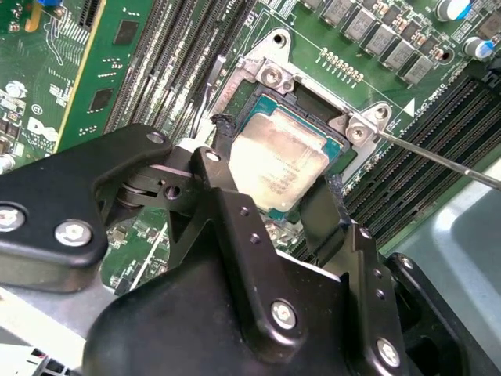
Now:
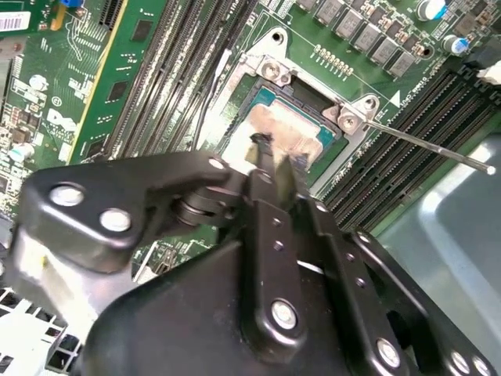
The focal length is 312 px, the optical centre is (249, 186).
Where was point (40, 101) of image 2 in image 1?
[19, 109]
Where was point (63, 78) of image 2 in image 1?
[43, 84]
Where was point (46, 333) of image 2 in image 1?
[32, 354]
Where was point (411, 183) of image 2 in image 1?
[425, 199]
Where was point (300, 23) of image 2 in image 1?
[305, 24]
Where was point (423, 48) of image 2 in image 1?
[442, 51]
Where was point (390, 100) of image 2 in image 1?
[403, 109]
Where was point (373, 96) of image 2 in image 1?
[385, 105]
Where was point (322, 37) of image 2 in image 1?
[330, 39]
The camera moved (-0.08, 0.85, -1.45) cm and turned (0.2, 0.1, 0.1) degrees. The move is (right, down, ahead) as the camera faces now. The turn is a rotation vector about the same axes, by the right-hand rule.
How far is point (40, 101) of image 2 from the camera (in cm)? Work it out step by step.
Match in image 1: (19, 109)
Lens distortion: small
Corrected for the turn = (19, 109) rotated by (-0.2, -0.1, -0.1) degrees = (18, 110)
Shift in x = 18 - 40 = -22 px
Pixels from centre = 18 - 249 = -231 px
Depth = (focal length × move right - pixels from centre × move ahead) / shift = (312 × (-0.08) - (-231) × (-1.45)) / (-22) = (-24.96 - 334.95) / (-22) = -359.91 / (-22) = 16.4 cm
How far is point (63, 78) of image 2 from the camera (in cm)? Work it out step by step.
Match in image 1: (43, 84)
Lens distortion: small
Corrected for the turn = (43, 84) rotated by (-0.2, -0.1, -0.1) degrees = (42, 85)
Shift in x = 42 - 63 = -21 px
Pixels from centre = 42 - 249 = -207 px
Depth = (focal length × move right - pixels from centre × move ahead) / shift = (312 × (-0.08) - (-207) × (-1.45)) / (-21) = (-24.96 - 300.15) / (-21) = -325.11 / (-21) = 15.5 cm
